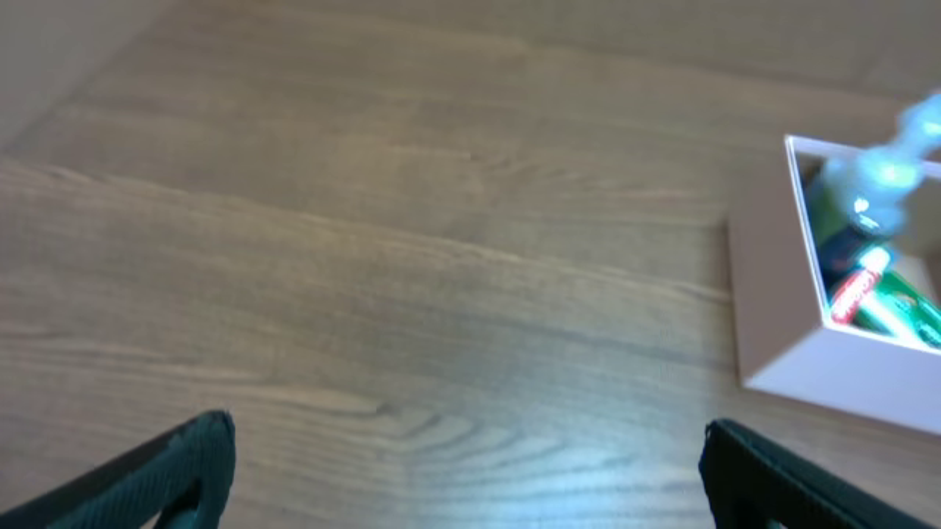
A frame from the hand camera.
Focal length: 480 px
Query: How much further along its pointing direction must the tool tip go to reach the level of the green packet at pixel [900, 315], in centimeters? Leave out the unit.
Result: 25.5
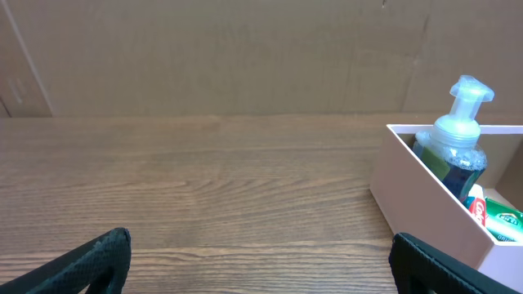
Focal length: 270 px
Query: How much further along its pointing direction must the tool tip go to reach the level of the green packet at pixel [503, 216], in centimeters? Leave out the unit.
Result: 16.4
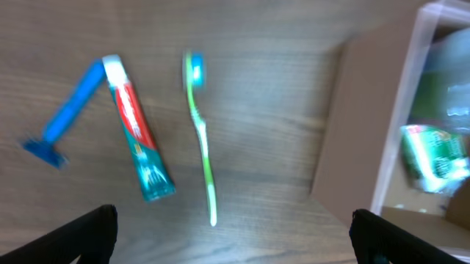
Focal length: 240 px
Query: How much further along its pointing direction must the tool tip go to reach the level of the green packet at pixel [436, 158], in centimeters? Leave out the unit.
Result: 15.3
